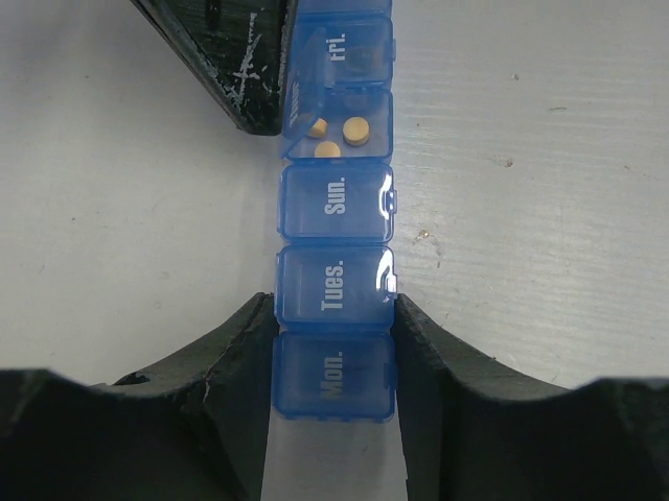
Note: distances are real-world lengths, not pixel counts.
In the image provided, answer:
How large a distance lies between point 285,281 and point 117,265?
0.259 ft

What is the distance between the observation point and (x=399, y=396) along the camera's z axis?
0.418 feet

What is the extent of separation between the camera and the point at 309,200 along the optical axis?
139 millimetres

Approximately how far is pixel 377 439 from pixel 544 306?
78 millimetres

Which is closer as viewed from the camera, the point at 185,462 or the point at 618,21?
the point at 185,462

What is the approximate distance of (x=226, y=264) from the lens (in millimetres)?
162

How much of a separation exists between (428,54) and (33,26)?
7.09 inches

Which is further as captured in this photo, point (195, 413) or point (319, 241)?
point (319, 241)

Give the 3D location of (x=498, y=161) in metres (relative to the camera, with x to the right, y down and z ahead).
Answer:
(0.063, -0.036, 0.158)

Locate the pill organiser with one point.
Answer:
[335, 277]

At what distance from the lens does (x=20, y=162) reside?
7.00 inches

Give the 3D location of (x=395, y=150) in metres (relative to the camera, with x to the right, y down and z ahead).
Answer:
(0.024, -0.041, 0.163)

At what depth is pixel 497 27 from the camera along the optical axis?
0.166 meters

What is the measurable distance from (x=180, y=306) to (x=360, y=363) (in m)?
0.077

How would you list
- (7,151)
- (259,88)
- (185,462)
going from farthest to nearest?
(7,151) > (259,88) > (185,462)

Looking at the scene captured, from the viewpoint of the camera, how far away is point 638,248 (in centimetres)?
14.9

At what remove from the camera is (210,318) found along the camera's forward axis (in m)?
0.159

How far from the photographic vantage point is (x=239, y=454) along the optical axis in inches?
3.55
